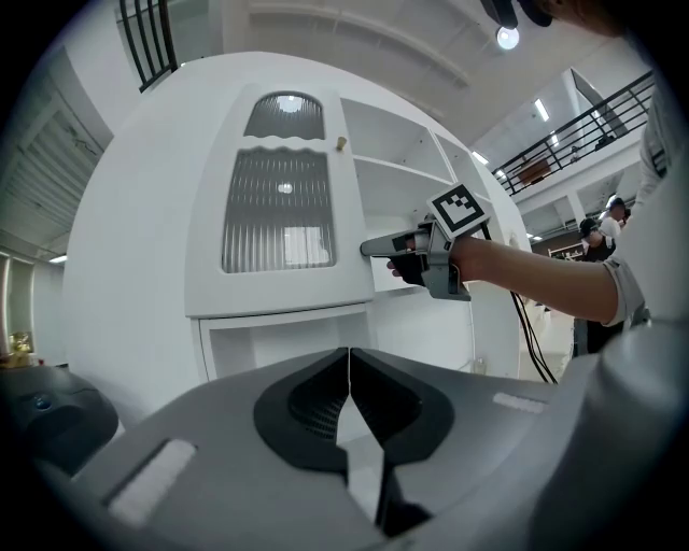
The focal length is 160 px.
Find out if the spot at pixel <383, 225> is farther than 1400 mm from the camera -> No.
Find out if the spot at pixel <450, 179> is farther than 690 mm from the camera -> No.
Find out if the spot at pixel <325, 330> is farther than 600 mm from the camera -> No.
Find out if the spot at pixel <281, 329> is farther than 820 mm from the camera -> No.
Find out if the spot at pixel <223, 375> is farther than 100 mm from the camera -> Yes.
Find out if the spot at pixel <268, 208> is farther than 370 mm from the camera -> No.
